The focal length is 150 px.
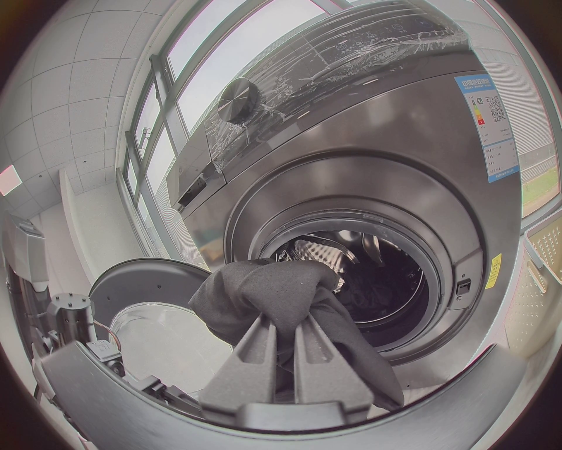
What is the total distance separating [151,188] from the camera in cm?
187.0

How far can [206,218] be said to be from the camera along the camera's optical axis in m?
0.28

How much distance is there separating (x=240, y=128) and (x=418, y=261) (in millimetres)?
276

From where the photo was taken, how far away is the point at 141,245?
2.52m

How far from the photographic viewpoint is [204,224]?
0.29 m

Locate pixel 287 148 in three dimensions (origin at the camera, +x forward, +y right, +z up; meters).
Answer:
(0.162, 0.006, 0.086)

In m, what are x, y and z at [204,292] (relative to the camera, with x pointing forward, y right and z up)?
(0.104, -0.060, -0.052)

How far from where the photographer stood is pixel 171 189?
1.013 ft

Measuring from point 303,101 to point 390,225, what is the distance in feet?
0.53

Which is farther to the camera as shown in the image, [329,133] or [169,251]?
[169,251]

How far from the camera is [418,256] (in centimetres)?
14.1

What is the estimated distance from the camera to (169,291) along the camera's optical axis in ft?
0.79

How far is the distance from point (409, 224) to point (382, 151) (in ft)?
0.28

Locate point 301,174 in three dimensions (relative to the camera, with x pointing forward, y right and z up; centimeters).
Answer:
(17.1, 2.3, 5.9)

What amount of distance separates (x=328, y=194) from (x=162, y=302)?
351 mm

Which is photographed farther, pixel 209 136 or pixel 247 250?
pixel 247 250

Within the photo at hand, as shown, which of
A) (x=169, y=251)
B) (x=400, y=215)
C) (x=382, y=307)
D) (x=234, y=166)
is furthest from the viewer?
(x=169, y=251)

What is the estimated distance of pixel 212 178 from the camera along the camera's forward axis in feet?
0.75

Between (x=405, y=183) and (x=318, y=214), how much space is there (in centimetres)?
10.4

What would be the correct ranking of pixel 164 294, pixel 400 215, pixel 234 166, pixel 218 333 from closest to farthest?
1. pixel 218 333
2. pixel 400 215
3. pixel 234 166
4. pixel 164 294

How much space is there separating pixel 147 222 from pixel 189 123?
247.0cm

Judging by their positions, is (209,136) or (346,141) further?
(209,136)

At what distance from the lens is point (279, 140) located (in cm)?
16.0
